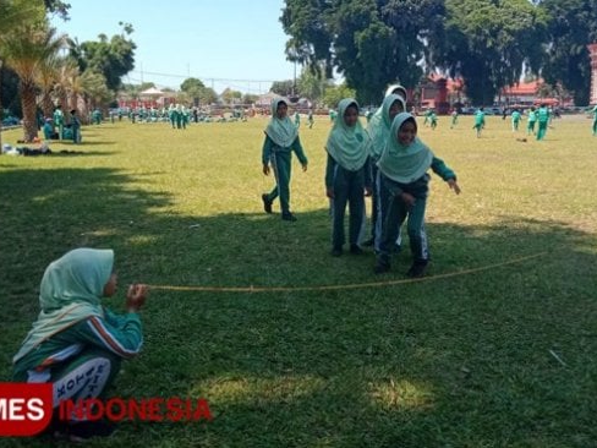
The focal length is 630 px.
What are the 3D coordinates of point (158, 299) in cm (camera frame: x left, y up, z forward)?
(109, -59, 499)

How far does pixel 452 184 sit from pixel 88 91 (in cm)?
4194

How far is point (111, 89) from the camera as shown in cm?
6478

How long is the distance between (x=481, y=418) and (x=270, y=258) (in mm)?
3355

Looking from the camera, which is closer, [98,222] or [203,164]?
[98,222]

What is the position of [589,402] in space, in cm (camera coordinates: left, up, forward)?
(-152, -93, 322)

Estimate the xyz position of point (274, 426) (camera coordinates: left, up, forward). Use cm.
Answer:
(11, -98, 307)

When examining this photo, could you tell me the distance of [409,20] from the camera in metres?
60.9

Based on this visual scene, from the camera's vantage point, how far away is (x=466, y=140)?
24.2m

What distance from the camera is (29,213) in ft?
28.2

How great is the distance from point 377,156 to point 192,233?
241 centimetres

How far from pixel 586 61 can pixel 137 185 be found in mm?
64375

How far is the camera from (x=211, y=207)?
30.0ft

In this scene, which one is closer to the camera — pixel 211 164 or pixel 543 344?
pixel 543 344

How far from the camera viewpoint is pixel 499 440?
2894mm

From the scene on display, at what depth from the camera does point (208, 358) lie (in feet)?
12.7

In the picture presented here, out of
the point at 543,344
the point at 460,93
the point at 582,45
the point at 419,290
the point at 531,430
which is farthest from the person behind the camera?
the point at 460,93

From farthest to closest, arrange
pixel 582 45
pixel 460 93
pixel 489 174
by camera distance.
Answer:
pixel 460 93
pixel 582 45
pixel 489 174

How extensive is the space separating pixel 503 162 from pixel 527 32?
178 ft

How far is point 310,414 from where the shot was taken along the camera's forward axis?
124 inches

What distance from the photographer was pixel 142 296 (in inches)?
127

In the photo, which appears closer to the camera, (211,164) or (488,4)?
(211,164)

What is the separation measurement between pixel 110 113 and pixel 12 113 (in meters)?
19.5
